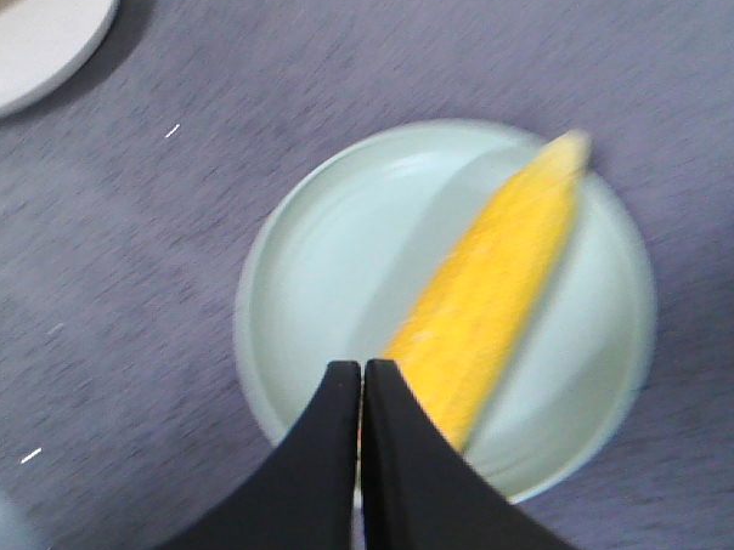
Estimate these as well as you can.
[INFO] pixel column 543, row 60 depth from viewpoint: 351 millimeters
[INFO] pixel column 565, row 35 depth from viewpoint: 355 millimeters
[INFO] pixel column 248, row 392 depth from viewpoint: 276 millimeters
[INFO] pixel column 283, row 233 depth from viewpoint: 301 millimeters
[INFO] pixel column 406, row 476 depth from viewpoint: 77 millimeters
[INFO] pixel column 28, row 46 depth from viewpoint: 386 millimeters
